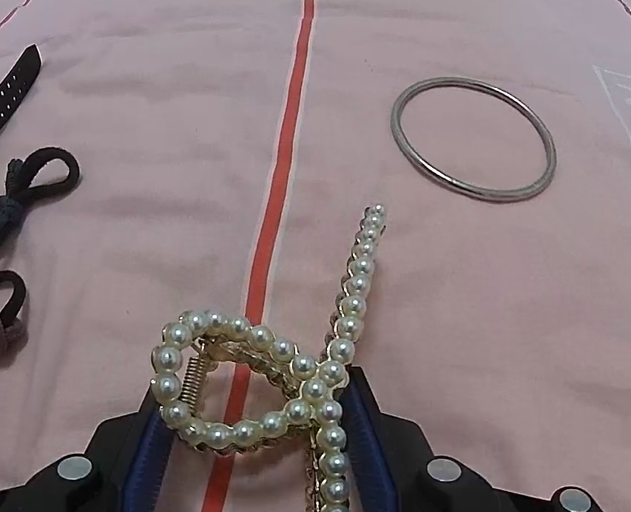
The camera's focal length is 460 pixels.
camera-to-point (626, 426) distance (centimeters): 11.2
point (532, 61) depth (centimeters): 20.7
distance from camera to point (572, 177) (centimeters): 16.4
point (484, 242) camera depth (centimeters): 15.0
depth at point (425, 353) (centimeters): 13.0
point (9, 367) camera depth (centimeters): 13.1
